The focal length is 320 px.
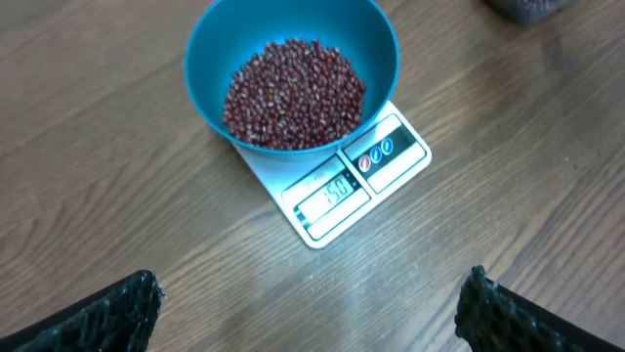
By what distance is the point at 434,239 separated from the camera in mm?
302

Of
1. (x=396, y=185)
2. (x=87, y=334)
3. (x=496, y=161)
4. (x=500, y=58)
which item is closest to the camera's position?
(x=87, y=334)

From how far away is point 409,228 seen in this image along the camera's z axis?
305mm

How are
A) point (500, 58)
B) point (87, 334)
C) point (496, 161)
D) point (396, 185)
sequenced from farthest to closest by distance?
point (500, 58) > point (496, 161) > point (396, 185) > point (87, 334)

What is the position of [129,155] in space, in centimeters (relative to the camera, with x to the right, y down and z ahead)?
(-19.5, -2.2, 33.4)

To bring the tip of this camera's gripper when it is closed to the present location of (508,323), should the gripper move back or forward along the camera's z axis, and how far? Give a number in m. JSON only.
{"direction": "back", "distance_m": 0.022}

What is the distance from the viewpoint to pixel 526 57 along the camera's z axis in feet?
1.191

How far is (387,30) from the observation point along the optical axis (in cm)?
25.6

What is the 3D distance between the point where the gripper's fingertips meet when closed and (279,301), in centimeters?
21.0

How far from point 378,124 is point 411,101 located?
62 mm

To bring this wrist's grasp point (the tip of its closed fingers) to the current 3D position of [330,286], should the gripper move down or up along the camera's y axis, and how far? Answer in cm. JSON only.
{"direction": "down", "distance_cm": 6.6}

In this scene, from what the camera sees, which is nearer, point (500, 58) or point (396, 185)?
point (396, 185)

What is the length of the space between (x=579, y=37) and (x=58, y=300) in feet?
2.039

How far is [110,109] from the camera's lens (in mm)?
352

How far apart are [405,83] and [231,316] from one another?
29.8 centimetres

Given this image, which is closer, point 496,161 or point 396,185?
point 396,185

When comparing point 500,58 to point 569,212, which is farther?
point 500,58

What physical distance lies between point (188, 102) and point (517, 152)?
14.04 inches

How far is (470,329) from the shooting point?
0.296 feet

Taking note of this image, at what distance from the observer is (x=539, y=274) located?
11.45 inches

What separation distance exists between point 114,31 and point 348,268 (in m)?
0.392

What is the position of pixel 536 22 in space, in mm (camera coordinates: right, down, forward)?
(269, -186, 378)

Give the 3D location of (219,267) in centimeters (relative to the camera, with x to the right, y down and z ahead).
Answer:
(-8.9, 8.5, 29.7)

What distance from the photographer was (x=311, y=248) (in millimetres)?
301

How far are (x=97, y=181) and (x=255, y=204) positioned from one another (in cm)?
16.8

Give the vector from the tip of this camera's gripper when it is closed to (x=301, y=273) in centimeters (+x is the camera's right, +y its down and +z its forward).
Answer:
(-1.1, 5.6, 19.9)

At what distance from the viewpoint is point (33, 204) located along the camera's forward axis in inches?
12.56
